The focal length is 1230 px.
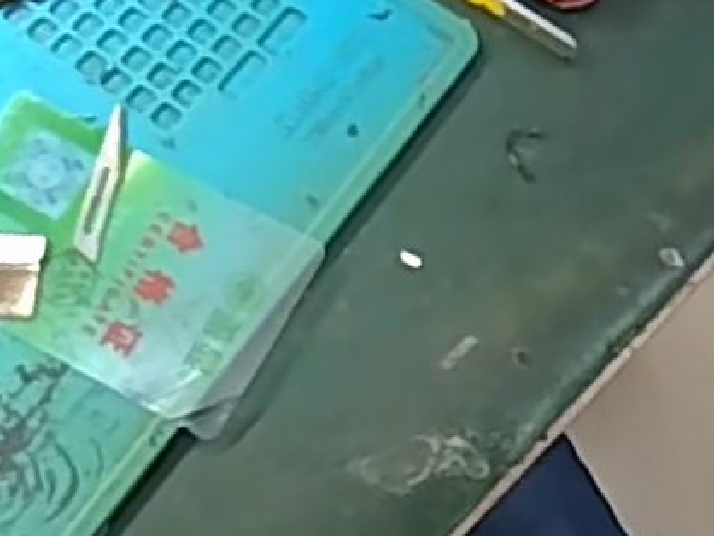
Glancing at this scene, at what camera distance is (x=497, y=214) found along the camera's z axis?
0.984ft

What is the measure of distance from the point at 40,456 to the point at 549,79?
0.154 meters

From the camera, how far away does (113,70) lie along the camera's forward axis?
30.6 cm

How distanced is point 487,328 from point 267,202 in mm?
60

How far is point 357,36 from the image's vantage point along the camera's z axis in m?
0.312

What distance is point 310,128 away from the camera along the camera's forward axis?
0.990 ft

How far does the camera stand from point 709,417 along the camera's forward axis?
107.0cm

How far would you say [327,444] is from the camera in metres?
0.277

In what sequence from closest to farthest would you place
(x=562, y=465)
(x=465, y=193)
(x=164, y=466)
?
(x=164, y=466)
(x=465, y=193)
(x=562, y=465)

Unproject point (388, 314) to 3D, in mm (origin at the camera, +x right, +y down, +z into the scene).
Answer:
(7, 11, 290)

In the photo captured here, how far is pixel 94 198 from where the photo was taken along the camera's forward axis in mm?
292

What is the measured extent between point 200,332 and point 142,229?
29mm

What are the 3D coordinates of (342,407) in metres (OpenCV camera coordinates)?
(-0.003, 0.032, 0.281)

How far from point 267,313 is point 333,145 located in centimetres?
4.6

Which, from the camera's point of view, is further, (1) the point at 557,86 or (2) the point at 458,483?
(1) the point at 557,86

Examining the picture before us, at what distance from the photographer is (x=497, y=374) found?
0.285m

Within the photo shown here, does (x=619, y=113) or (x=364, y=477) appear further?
(x=619, y=113)

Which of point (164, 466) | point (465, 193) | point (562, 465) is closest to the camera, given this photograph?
point (164, 466)

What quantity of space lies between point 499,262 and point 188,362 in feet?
0.254

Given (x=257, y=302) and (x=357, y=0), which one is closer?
(x=257, y=302)

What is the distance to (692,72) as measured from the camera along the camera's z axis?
31.5 cm

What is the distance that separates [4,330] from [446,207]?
108 millimetres

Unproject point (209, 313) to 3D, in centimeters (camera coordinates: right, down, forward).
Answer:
(-3.4, 1.0, 28.4)
